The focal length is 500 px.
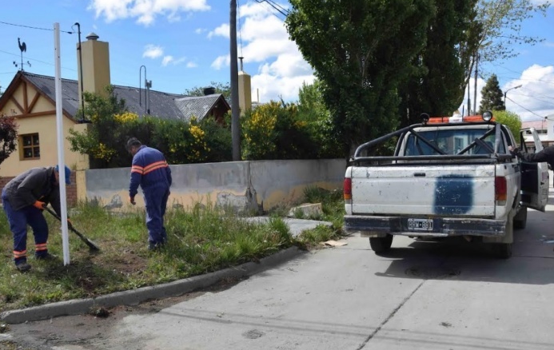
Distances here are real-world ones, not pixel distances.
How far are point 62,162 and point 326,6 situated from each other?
24.9 feet

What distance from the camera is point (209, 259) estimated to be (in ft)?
22.1

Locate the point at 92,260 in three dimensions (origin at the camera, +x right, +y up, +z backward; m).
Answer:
(-2.44, -1.14, -6.70)

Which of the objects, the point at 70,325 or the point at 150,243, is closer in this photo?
the point at 70,325

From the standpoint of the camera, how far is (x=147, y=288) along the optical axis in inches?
232

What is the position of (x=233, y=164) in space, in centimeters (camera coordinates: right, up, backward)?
(-98, 24, -1143)

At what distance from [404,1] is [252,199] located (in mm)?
5685

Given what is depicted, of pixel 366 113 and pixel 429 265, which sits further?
pixel 366 113

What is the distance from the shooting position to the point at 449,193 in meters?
6.25

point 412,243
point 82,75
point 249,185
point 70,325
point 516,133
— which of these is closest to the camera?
point 70,325

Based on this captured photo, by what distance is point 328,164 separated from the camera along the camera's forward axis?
1532 cm

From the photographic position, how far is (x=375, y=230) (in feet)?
22.0

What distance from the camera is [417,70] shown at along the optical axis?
13.0m

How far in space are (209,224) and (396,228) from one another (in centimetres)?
311

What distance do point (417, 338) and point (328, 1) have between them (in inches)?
356

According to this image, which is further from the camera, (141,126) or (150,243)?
(141,126)

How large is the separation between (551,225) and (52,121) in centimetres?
1416

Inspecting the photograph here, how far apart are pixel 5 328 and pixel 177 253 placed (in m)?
2.32

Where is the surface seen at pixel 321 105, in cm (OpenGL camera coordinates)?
(127, 196, -1433)

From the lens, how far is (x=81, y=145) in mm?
13369

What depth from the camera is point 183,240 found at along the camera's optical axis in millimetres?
7480

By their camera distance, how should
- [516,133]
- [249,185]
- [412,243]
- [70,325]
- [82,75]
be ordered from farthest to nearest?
[516,133]
[82,75]
[249,185]
[412,243]
[70,325]

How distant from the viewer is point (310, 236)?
8.87m
